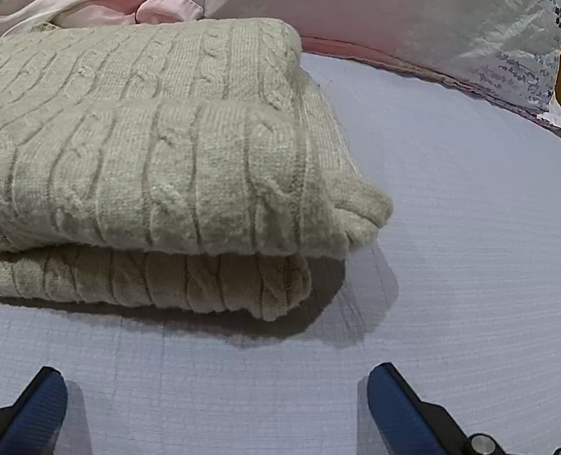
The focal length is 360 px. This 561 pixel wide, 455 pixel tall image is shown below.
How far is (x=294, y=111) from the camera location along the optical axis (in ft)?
0.458

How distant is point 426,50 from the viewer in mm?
301

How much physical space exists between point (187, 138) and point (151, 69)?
8.2cm

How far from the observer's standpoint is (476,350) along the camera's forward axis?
5.13 inches

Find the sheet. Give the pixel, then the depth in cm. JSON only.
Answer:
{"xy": [485, 269], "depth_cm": 16.3}

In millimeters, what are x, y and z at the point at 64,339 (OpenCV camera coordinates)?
(-77, 39, 110)

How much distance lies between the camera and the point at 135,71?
0.486 feet

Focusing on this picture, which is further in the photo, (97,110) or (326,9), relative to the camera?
(326,9)

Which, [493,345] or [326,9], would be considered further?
[326,9]

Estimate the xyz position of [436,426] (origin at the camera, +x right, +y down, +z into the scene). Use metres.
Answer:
(0.041, 0.046, 0.074)

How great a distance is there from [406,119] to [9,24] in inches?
13.90

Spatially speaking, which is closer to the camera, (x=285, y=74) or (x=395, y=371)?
(x=395, y=371)

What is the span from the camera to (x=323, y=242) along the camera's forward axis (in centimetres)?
10.1

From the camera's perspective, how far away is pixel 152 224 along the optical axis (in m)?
0.091

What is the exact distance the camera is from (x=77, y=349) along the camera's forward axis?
109mm

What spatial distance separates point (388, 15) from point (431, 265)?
0.780 feet

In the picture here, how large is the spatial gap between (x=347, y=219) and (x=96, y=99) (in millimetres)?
105

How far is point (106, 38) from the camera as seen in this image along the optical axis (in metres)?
0.171
